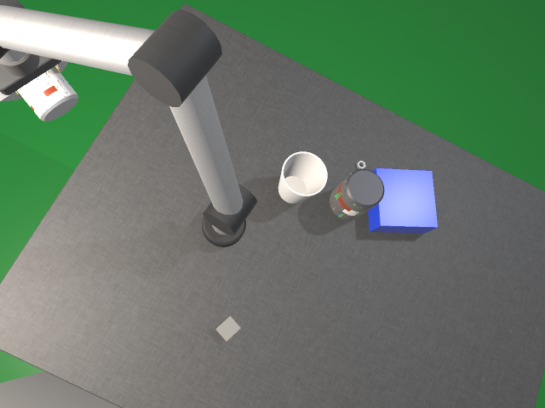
The spot at pixel (172, 59) has a depth from the camera of 0.433 meters.
The distance from the camera to the block seen at (228, 328) is 0.861 meters.
Checking the box seen at (404, 202) against the spot at pixel (178, 6), the farther from the camera turns out to be the spot at pixel (178, 6).
Comparing how far the spot at pixel (156, 51) and the cup seen at (301, 177) are from the camera, the farther is the cup seen at (301, 177).
The can seen at (357, 195) lies at roughly 0.872 meters from the camera.
